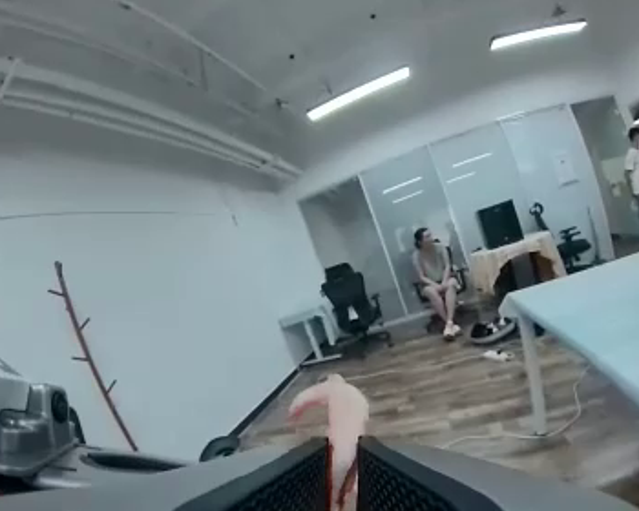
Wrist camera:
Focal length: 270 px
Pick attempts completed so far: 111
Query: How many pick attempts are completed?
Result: 111 pick attempts
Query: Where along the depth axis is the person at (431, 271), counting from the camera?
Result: The camera sees the person at (431, 271) at a depth of 311 centimetres.
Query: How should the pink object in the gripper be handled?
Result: Hold it with a gentle, steady grip so it isn't squashed or dropped.
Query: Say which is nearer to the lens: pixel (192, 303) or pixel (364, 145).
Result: Comparing how far pixel (192, 303) and pixel (364, 145) are from the camera, the nearer is pixel (192, 303).
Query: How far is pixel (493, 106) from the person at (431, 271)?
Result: Measured in 3D, the distance from pixel (493, 106) to the person at (431, 271) is 259 centimetres.
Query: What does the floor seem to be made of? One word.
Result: Wood
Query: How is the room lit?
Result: By bright ceiling strip lights
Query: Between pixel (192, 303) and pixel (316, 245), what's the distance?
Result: A string stretched from pixel (192, 303) to pixel (316, 245) would measure 248 centimetres.
